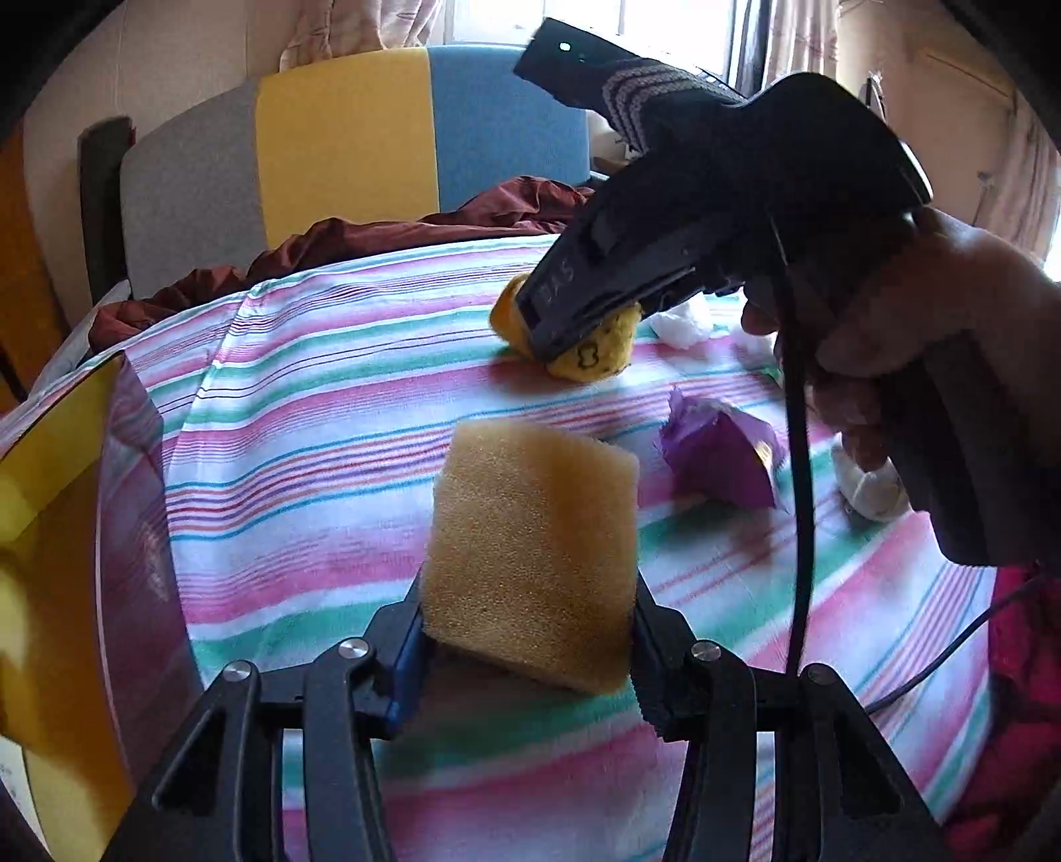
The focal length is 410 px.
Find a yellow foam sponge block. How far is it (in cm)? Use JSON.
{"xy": [528, 579], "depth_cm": 9.5}
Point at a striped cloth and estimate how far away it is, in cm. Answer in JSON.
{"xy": [311, 399], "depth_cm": 18.9}
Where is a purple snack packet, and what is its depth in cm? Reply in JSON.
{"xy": [723, 453], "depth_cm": 15.0}
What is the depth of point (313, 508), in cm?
14.5
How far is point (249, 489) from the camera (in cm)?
15.1
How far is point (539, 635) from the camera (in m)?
0.09
